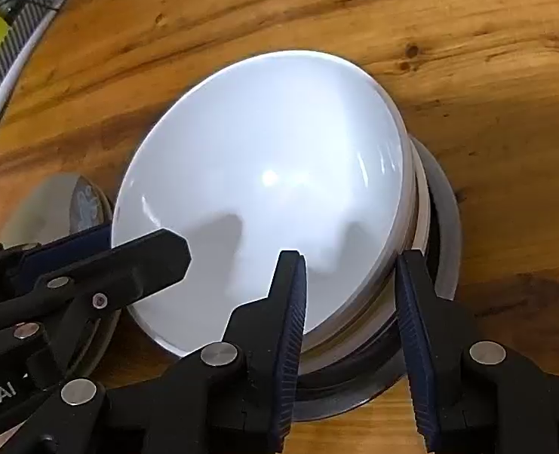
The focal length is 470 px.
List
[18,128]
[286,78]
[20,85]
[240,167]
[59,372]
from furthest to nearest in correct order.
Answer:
1. [20,85]
2. [18,128]
3. [240,167]
4. [286,78]
5. [59,372]

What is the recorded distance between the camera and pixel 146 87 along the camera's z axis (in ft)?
1.154

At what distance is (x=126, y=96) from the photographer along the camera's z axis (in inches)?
14.24

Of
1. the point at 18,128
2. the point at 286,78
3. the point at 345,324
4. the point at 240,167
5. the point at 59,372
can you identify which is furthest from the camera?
the point at 18,128

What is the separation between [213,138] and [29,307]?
0.103 meters

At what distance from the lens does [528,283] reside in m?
0.163

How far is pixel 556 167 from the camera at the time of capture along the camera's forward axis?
0.173 m

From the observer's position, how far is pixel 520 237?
17.2 centimetres

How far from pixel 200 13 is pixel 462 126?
0.261m

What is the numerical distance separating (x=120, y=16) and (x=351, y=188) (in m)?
0.399

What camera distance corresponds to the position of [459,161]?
19.9 centimetres

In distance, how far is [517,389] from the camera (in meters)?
0.068

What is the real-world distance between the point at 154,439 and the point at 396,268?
0.075m

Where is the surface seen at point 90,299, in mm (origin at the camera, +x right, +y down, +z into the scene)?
(-55, 23, 127)

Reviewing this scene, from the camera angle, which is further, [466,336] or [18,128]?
[18,128]

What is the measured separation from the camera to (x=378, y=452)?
0.551 ft

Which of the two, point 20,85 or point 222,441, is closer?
point 222,441

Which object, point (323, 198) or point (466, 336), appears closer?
point (466, 336)

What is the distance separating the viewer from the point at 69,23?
1.723 feet

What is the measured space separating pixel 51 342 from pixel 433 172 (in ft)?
0.437

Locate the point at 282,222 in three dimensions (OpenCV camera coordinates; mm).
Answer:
(1, -2, 188)

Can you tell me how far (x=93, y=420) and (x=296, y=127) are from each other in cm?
13.6

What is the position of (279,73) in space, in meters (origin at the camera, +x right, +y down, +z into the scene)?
(-0.001, -0.058, 0.169)
